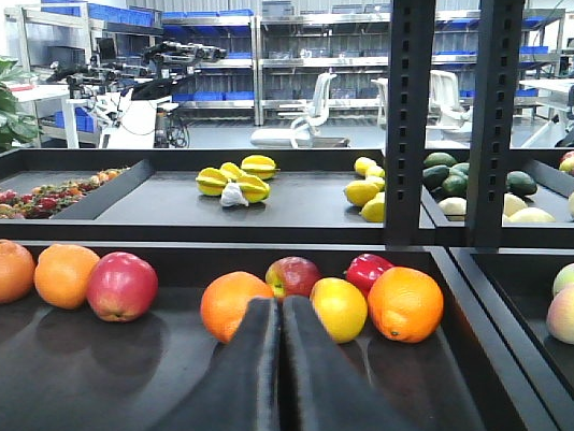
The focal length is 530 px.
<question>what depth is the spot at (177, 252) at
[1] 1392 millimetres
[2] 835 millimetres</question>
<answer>2</answer>
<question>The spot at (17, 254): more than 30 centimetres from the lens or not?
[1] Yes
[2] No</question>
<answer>1</answer>
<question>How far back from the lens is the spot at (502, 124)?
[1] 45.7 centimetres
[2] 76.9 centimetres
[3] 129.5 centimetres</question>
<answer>2</answer>
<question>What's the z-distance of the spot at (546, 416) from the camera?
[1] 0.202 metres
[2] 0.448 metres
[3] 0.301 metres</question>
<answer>2</answer>
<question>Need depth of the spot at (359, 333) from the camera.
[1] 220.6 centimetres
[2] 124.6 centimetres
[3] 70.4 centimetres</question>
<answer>3</answer>
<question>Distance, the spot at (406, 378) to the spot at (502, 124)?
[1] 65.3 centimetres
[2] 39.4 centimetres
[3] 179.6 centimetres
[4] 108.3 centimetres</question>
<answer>2</answer>
